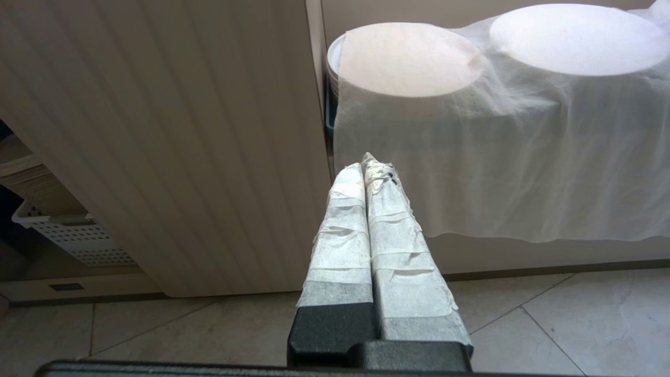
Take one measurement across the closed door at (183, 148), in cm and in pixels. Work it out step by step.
True size ≈ 39.8 cm
Endpoints: (30, 148), (324, 148)
Size in the image = 324 − 30 = 294 px
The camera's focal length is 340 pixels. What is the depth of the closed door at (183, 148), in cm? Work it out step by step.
Depth = focal length × true size / size in the image = 340 × 39.8 / 294 = 46.0 cm
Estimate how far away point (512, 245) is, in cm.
62.1
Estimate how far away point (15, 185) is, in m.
0.62
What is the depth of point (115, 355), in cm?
74.1
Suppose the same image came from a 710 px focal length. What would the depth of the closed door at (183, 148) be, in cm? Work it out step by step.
Depth = focal length × true size / size in the image = 710 × 39.8 / 294 = 96.1 cm
